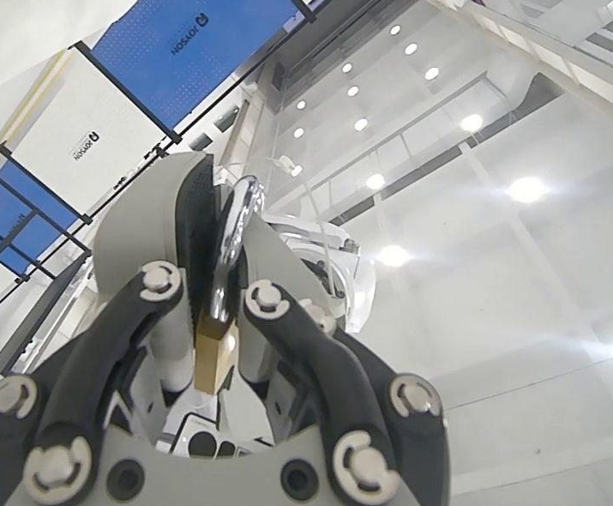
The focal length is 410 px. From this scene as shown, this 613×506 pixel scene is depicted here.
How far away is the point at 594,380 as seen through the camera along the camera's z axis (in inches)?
288.51

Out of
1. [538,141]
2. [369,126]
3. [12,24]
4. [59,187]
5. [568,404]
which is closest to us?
[12,24]

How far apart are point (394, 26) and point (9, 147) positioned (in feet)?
39.078

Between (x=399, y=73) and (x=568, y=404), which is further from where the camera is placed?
(x=399, y=73)

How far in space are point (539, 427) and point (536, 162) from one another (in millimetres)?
5268

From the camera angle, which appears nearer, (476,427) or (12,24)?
(12,24)

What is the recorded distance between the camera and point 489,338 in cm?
864.2

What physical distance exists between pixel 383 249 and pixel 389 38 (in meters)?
6.651

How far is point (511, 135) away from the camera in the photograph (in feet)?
32.879

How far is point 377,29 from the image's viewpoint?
1253.2 cm

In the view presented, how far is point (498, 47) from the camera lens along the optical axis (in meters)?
10.658

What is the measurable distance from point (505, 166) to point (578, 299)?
3322 millimetres

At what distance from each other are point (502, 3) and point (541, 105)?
9.422ft

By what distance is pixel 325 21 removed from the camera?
40.562 feet

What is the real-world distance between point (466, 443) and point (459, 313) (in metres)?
2.379

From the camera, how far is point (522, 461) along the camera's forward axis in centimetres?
739.4

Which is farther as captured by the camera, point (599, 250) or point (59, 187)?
point (599, 250)

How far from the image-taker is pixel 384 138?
37.032ft

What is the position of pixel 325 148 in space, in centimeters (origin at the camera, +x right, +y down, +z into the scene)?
(56.7, -300.1, 1195.9)

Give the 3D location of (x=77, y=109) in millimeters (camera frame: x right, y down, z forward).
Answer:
(-2170, -1361, 3479)

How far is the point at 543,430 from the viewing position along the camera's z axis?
744.7 centimetres

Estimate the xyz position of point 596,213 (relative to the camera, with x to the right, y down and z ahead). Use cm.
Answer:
(527.9, -75.5, 842.0)

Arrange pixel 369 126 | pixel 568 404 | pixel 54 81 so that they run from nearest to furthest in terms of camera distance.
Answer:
1. pixel 54 81
2. pixel 568 404
3. pixel 369 126
